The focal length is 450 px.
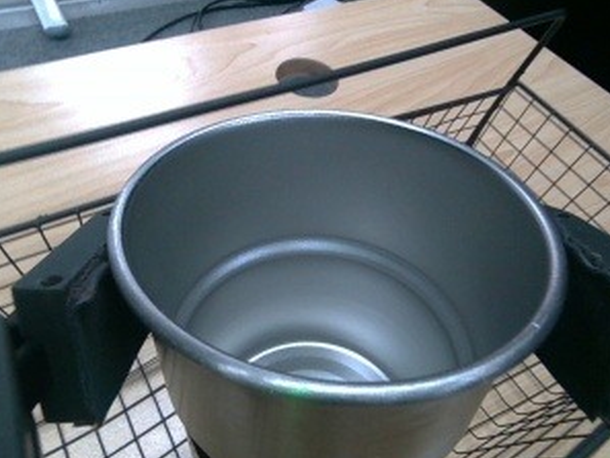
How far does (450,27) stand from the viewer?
42.7cm

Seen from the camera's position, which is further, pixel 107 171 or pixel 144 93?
pixel 144 93

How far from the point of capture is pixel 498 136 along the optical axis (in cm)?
33.4

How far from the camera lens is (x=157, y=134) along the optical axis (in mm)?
288

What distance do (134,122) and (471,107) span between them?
11.88 inches

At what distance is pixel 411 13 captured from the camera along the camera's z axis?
432mm

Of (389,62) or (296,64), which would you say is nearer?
(389,62)

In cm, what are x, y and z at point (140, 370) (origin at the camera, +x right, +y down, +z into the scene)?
(-7.3, 6.3, 19.8)

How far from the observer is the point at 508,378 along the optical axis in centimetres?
22.2

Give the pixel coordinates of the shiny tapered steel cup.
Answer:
[333,284]

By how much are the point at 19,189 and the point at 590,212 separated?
36.0 centimetres

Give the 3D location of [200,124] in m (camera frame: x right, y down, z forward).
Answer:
(-0.071, -0.071, 0.301)

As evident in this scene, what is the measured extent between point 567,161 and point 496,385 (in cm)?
20.0

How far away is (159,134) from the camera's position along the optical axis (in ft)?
0.95

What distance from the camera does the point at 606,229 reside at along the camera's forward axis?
298 mm

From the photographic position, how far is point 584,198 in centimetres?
31.2

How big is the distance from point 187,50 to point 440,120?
20.2 cm

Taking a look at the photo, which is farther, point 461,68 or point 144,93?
point 461,68
